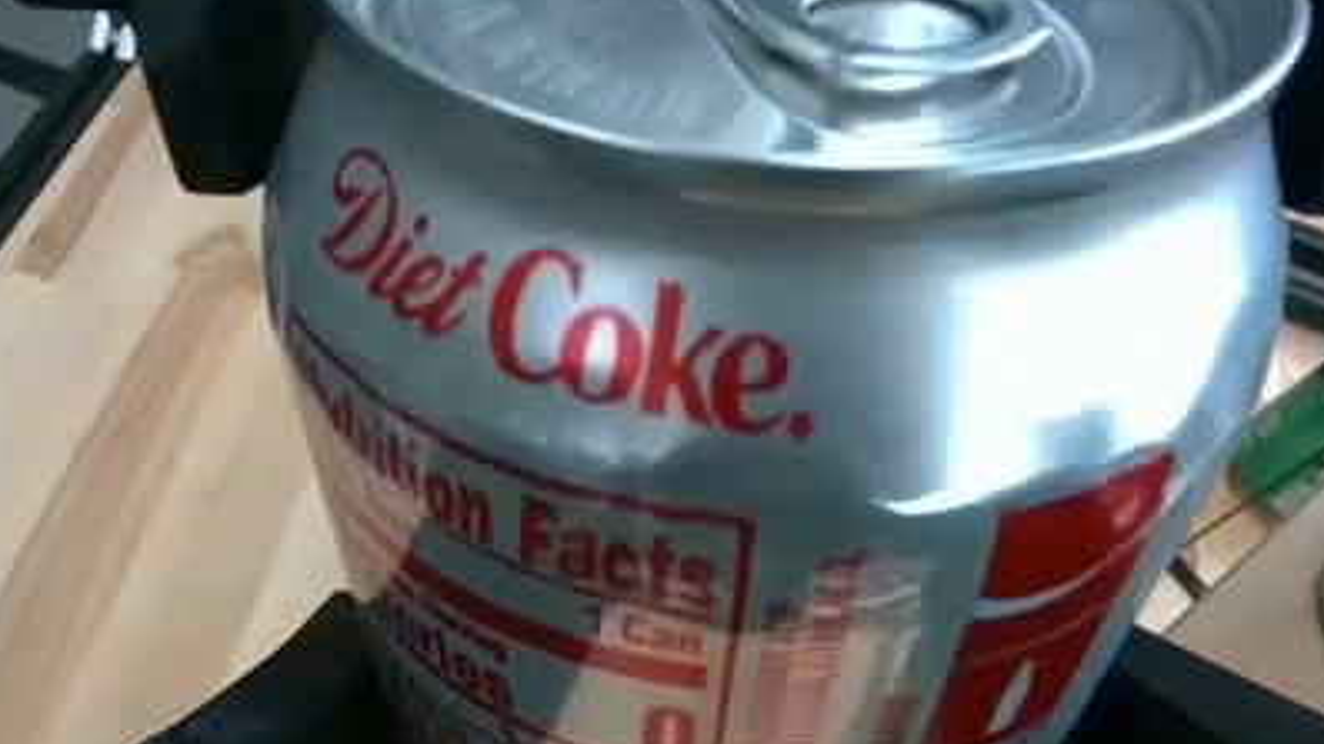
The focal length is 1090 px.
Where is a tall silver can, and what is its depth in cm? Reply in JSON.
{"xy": [775, 208], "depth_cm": 5.2}
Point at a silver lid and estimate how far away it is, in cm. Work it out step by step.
Position in the image: (835, 25)
Edge pixels: (348, 25), (1305, 25)
Size in pixels = 1305 - 348 = 957 px
Physical size ≈ 5.1 cm
Depth = focal length × physical size / size in pixels = 1090 × 5.1 / 957 = 5.8 cm
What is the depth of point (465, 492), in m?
0.058
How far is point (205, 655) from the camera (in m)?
0.356
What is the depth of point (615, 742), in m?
0.068
